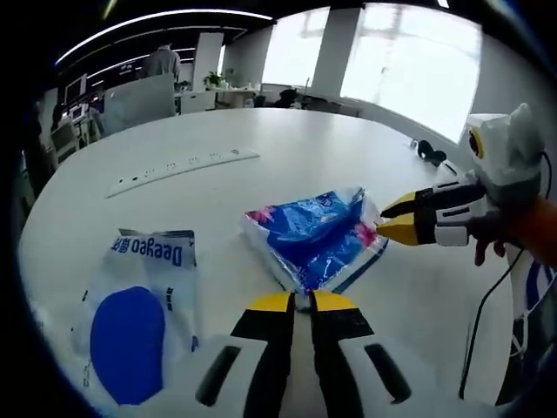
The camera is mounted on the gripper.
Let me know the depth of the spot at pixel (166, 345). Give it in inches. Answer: 3.1 in
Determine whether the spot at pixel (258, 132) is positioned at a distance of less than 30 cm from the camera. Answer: no
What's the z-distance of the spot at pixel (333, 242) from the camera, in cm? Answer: 16.9 cm
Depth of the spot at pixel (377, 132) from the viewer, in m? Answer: 0.873 m
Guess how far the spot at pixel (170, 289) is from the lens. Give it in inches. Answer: 4.2 in
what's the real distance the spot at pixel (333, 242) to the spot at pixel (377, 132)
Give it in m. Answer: 0.944 m
